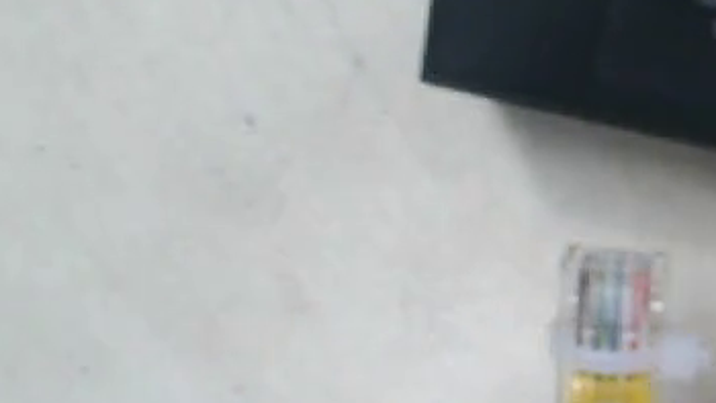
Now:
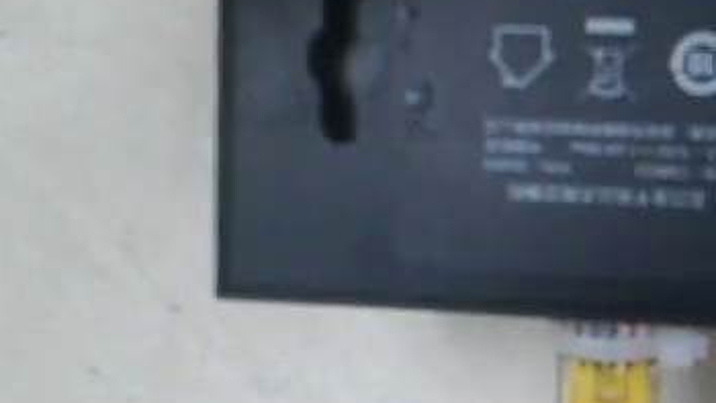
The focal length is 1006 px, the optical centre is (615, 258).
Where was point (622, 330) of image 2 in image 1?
moved
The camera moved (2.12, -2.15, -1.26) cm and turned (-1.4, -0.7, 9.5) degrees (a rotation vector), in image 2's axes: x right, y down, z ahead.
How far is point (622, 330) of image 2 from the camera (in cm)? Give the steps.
In image 1: it moved, so can't triangulate
Depth ≈ 10.8 cm
